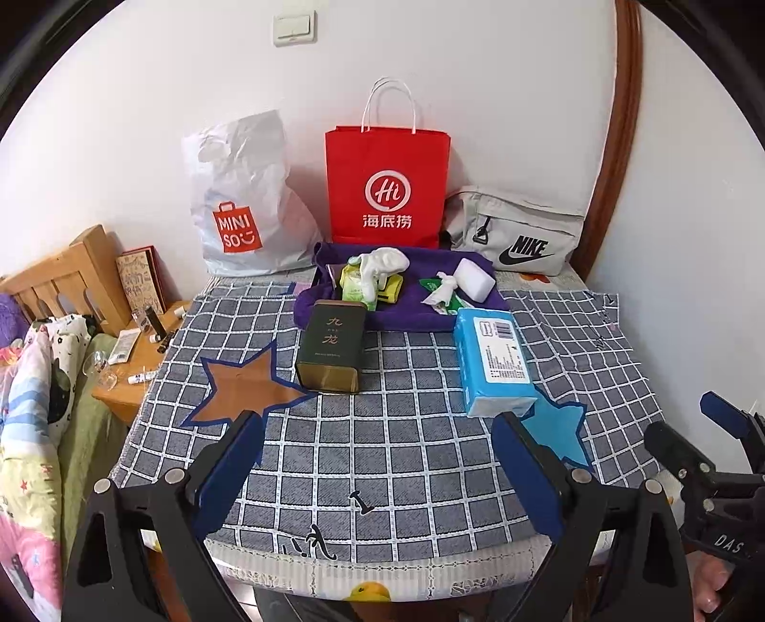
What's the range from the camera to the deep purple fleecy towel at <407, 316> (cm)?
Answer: approximately 44.9 centimeters
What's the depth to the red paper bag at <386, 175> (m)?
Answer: approximately 0.488 meters
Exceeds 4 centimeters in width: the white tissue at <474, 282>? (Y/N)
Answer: Y
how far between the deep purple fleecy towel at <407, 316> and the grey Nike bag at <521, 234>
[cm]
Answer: approximately 33.9 centimeters
